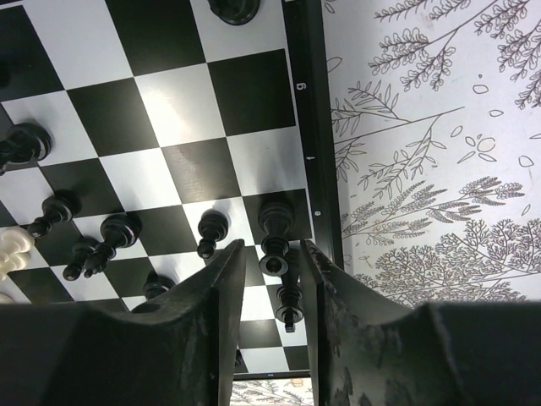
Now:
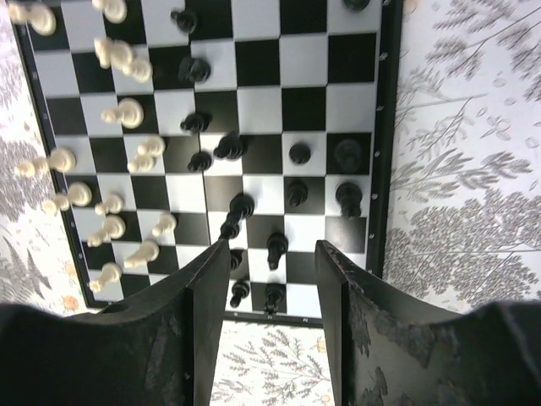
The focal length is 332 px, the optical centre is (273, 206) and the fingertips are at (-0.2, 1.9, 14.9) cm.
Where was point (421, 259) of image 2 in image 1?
[393, 298]
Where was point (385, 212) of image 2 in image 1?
[340, 261]
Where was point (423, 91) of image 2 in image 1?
[372, 113]
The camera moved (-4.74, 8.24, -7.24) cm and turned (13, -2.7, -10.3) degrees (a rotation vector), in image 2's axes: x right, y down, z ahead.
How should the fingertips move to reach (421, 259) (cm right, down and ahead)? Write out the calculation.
Same point in image 1: (393, 298)
Lens distortion: small
Without the rotation = (393, 298) rotated by (-13, 2.7, 10.3) degrees = (397, 414)
Parallax in y = 414 - 259 = 155 px
Pixels from centre = 414 - 206 = 208 px
Depth = (focal length * move down - pixels from centre * move ahead) / parallax = (332 * 8.24 - 208 * (-7.24)) / 155 = (2735.68 - (-1505.92)) / 155 = 4241.6 / 155 = 27.4 cm
Right of the camera = (x - centre x) * depth / focal length = (421 - 273) * 27.4 / 332 = 12.2 cm
Down from the camera = (y - centre y) * depth / focal length = (259 - 206) * 27.4 / 332 = 4.4 cm
Offset = (right, down, depth) - fingertips = (12.2, 4.4, 27.4) - (-0.2, 1.9, 14.9) = (12.4, 2.5, 12.5) cm
Would closing now pinch that exact spot? no
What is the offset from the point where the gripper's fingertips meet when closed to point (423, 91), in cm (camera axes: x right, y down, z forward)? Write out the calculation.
Same point in image 1: (372, 113)
Lens distortion: small
Without the rotation = (372, 113) rotated by (-13, 2.7, 10.3) degrees = (394, 209)
Parallax in y = 209 - 91 = 118 px
Pixels from centre = 209 - 206 = 3 px
Depth = (focal length * move down - pixels from centre * move ahead) / parallax = (332 * 8.24 - 3 * (-7.24)) / 118 = (2735.68 - (-21.72)) / 118 = 2757.4 / 118 = 23.4 cm
Right of the camera ≈ 10.7 cm
Down from the camera ≈ -8.2 cm
Offset = (right, down, depth) - fingertips = (10.7, -8.2, 23.4) - (-0.2, 1.9, 14.9) = (10.9, -10.1, 8.5) cm
Would closing now pinch that exact spot? no
